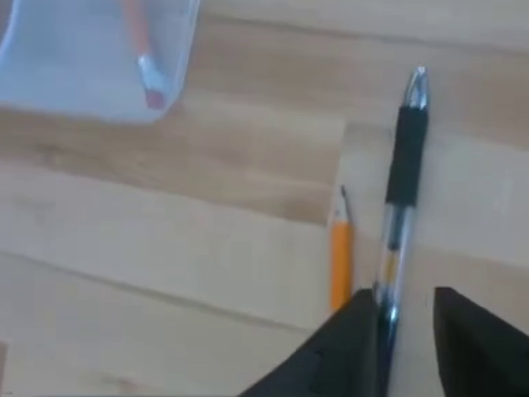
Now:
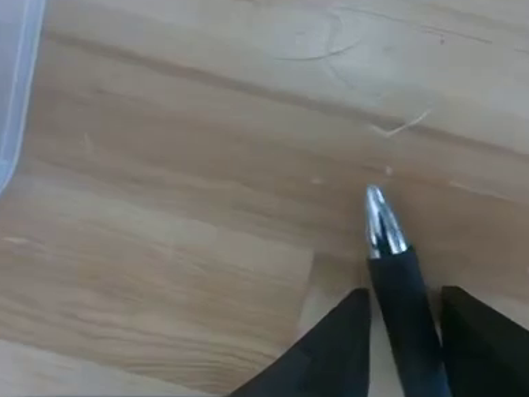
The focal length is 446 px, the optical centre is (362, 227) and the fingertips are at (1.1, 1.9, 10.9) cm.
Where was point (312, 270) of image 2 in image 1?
[351, 135]
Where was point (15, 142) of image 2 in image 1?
[183, 72]
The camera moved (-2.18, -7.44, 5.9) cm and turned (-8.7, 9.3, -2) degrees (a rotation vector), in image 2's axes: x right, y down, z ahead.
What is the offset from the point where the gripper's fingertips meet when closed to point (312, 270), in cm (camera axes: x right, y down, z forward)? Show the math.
Match in image 1: (351, 135)
Lens distortion: small
Without the rotation = (351, 135) rotated by (8.7, -9.3, 2) degrees = (280, 57)
Parallax in y = 57 - 270 = -213 px
Pixels from centre = 57 - 227 = -170 px
Depth = (focal length × move down - pixels from centre × move ahead) / parallax = (446 × (-7.44) - (-170) × 5.9) / (-213) = (-3318.24 - (-1003)) / (-213) = -2315.24 / (-213) = 10.9 cm
Right of the camera = (x - centre x) × depth / focal length = (312 - 362) × 10.9 / 446 = -1.2 cm
Down from the camera = (y - centre y) × depth / focal length = (270 - 227) × 10.9 / 446 = 1.1 cm
Offset = (right, down, depth) - fingertips = (-1.2, 1.1, 10.9) - (1.1, 1.9, 10.9) = (-2.3, -0.8, 0.0) cm
Between the fingers? maybe
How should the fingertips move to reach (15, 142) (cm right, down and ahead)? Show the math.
Match in image 1: (183, 72)
Lens distortion: small
Without the rotation = (183, 72) rotated by (8.7, -9.3, 2) degrees = (83, -36)
Parallax in y = -36 - 142 = -178 px
Pixels from centre = -36 - 227 = -263 px
Depth = (focal length × move down - pixels from centre × move ahead) / parallax = (446 × (-7.44) - (-263) × 5.9) / (-178) = (-3318.24 - (-1551.7)) / (-178) = -1766.54 / (-178) = 9.9 cm
Right of the camera = (x - centre x) × depth / focal length = (15 - 362) × 9.9 / 446 = -7.7 cm
Down from the camera = (y - centre y) × depth / focal length = (142 - 227) × 9.9 / 446 = -1.9 cm
Offset = (right, down, depth) - fingertips = (-7.7, -1.9, 9.9) - (1.1, 1.9, 10.9) = (-8.8, -3.8, -1.0) cm
Between the fingers? no
